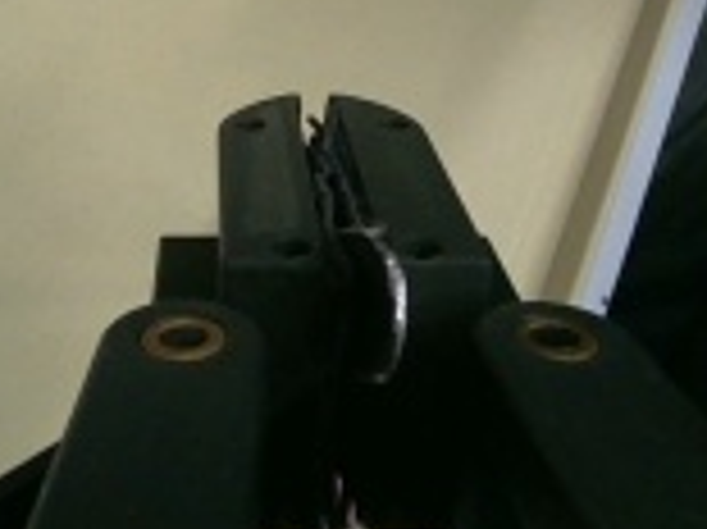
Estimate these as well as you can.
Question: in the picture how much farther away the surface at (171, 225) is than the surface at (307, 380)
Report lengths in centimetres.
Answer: roughly 15 cm

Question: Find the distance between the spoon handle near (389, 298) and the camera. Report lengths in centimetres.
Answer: roughly 8 cm

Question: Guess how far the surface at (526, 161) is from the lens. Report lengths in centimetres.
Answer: roughly 28 cm

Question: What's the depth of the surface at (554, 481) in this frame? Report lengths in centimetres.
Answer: roughly 6 cm

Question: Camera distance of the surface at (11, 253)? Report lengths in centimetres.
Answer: roughly 22 cm

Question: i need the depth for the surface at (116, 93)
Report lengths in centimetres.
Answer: roughly 24 cm

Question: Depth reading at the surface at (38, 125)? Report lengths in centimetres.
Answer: roughly 23 cm

